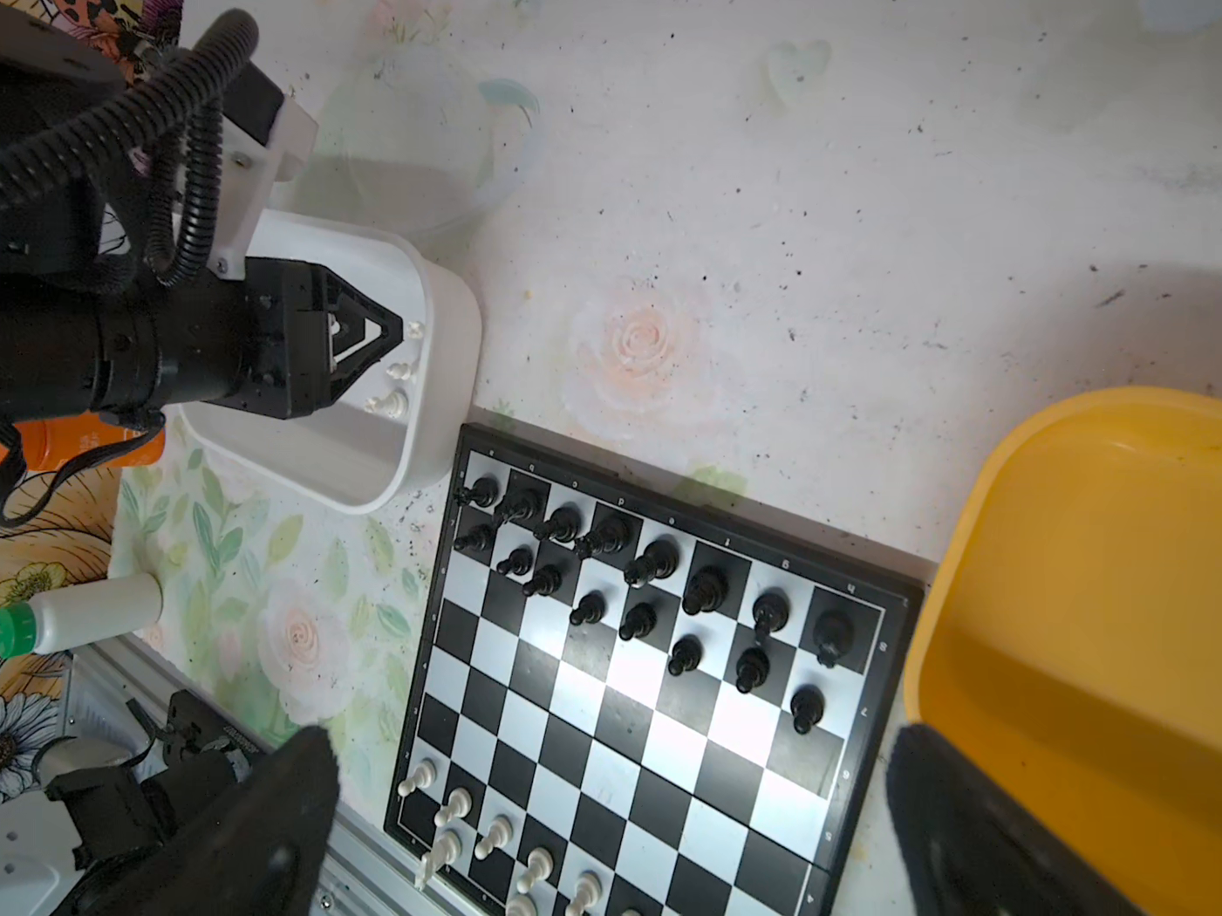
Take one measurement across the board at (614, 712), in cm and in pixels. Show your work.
Physical span ≈ 28.1 cm
Edges: (419, 649), (863, 792)
Apparent span = √((863 − 419)² + (792 − 649)²) = 466 px
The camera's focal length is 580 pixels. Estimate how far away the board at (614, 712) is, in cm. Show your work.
Depth = focal length × physical span / apparent span = 580 × 28.1 / 466 = 35.0 cm
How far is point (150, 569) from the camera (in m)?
0.58
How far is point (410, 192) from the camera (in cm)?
42.9
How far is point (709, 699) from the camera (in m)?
0.32
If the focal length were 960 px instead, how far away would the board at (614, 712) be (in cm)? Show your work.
Depth = focal length × physical span / apparent span = 960 × 28.1 / 466 = 57.9 cm
